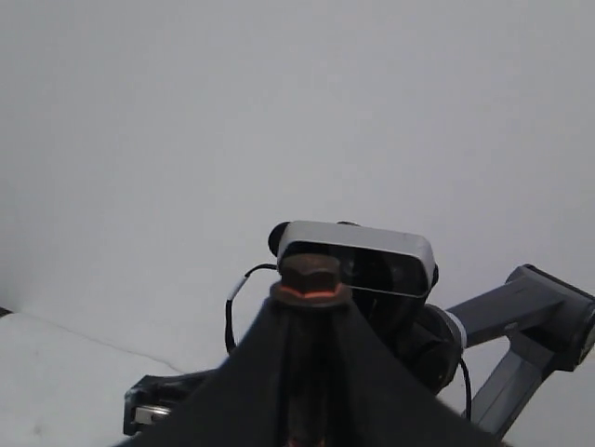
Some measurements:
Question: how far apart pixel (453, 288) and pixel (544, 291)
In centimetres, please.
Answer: Pixel (544, 291) lies at a distance from pixel (453, 288) of about 16.0 cm.

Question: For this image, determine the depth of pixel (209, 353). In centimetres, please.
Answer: From the viewpoint of this photo, pixel (209, 353) is 66.9 cm away.

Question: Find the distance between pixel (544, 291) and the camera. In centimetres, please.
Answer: Looking through the camera, pixel (544, 291) is about 42.2 cm away.

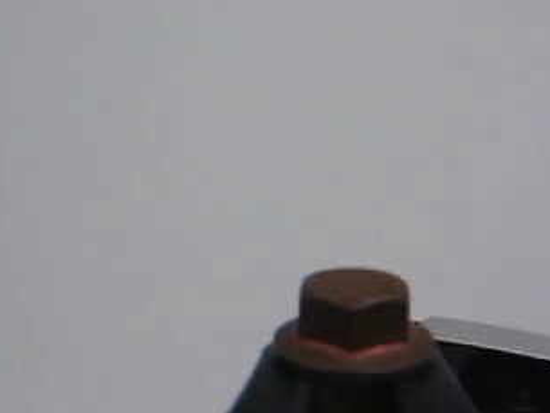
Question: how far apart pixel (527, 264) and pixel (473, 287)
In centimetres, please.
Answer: Pixel (473, 287) lies at a distance from pixel (527, 264) of about 3.7 cm.

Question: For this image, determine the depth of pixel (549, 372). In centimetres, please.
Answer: From the viewpoint of this photo, pixel (549, 372) is 24.0 cm away.

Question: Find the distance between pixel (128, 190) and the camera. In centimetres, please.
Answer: Looking through the camera, pixel (128, 190) is about 60.2 cm away.

